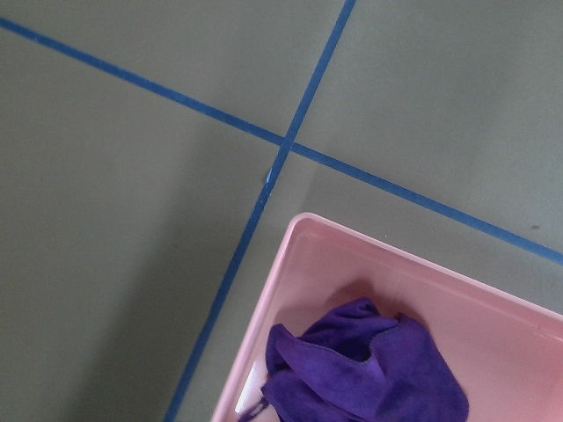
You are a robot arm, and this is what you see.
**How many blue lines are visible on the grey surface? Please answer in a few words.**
Two blue lines

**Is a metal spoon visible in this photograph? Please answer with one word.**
No

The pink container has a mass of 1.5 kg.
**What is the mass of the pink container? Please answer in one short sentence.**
The mass of the pink container is 1.5 kg.

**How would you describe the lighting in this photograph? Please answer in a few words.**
Rather dim

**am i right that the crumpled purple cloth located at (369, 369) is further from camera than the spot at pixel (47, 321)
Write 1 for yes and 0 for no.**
0

